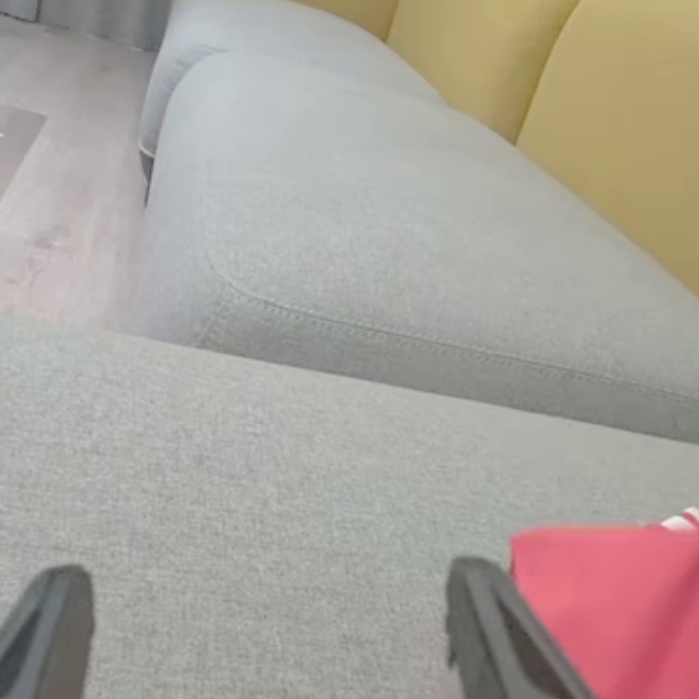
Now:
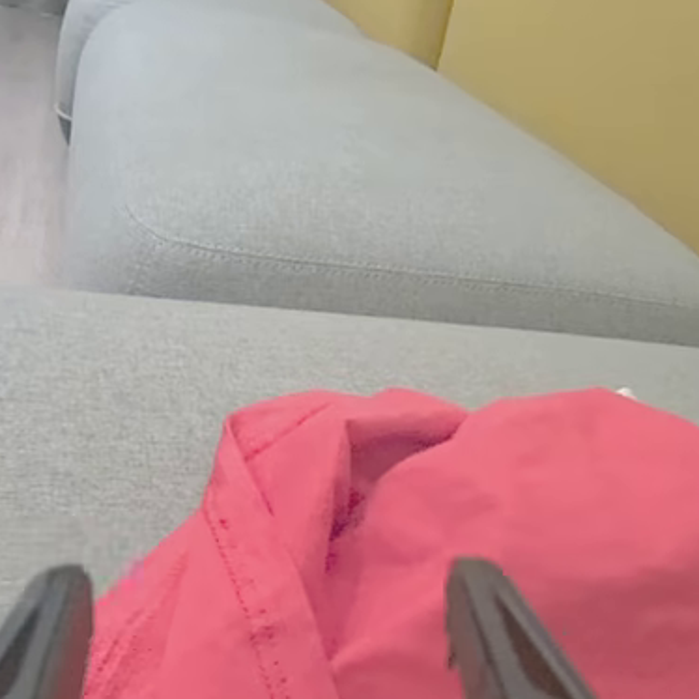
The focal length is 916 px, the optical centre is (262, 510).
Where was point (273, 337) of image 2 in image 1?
[349, 411]
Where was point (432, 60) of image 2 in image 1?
[512, 135]
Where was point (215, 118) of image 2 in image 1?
[301, 178]
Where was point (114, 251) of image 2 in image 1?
[192, 299]
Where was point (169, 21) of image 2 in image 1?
[261, 74]
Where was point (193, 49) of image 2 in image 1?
[283, 105]
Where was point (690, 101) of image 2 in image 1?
out of view
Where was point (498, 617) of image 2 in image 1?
on the gripper
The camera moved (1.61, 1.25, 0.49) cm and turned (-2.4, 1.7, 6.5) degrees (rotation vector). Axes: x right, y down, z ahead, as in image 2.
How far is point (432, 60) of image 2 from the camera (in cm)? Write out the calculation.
Match in image 1: (512, 135)
Lens distortion: small
With the camera's turn undone = (512, 135) rotated by (2.4, -1.7, -6.5) degrees = (441, 67)
Disparity in x = 441 - 432 = 9 px, too small to triangulate
Estimated depth ≈ 165.0 cm
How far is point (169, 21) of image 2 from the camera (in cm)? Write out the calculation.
Match in image 1: (261, 74)
Lens distortion: small
With the camera's turn undone = (261, 74) rotated by (2.4, -1.7, -6.5) degrees = (181, 30)
Disparity in x = 181 - 169 = 12 px
Pixels from centre = 181 - 262 = -81 px
Depth = (focal length * move right - pixels from centre * move ahead) / disparity = (916 * 1.61 - (-81) * 0.49) / 12 = (1474.76 - (-39.69)) / 12 = 1514.45 / 12 = 126.2 cm
